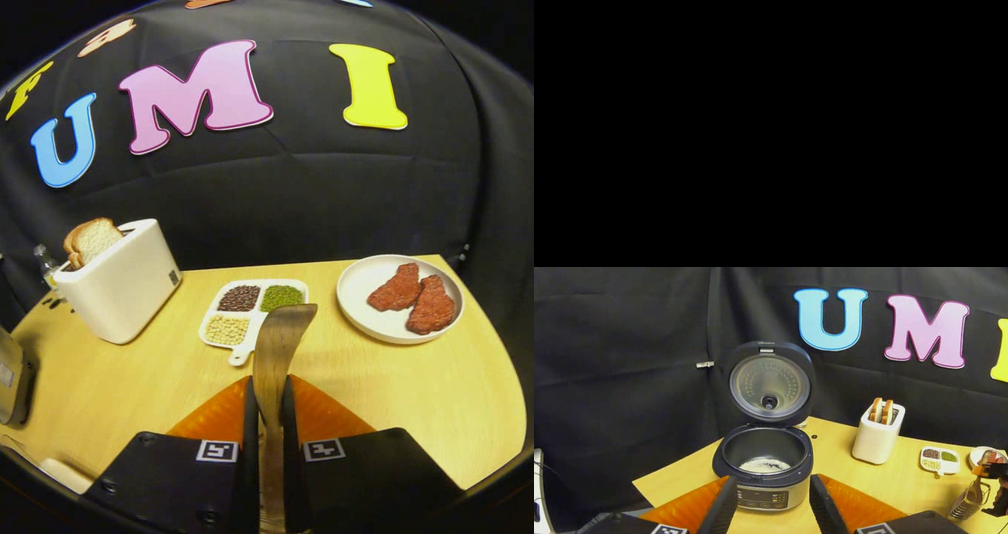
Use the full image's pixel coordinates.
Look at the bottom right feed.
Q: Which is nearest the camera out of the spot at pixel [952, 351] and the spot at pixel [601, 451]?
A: The spot at pixel [952, 351] is closer.
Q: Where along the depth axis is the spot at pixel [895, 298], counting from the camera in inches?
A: 26.4 inches from the camera.
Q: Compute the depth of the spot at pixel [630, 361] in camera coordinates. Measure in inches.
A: Maybe 32.0 inches.
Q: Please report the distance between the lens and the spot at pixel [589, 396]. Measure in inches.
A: About 26.8 inches from the camera.
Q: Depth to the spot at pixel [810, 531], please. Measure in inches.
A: Approximately 16.0 inches.
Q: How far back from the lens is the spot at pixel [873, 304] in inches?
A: 29.1 inches.
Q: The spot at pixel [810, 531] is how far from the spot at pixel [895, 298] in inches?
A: My estimate is 36.8 inches.
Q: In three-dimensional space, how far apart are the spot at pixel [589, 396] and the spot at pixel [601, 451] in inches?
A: roughly 11.5 inches
